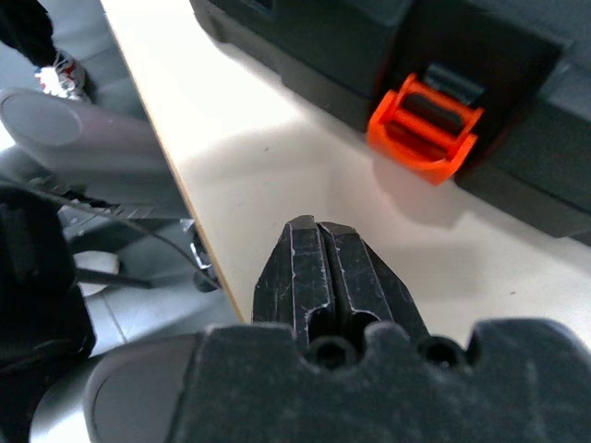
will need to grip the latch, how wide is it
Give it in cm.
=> 2.9 centimeters.
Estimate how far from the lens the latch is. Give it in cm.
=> 10.8 centimeters.
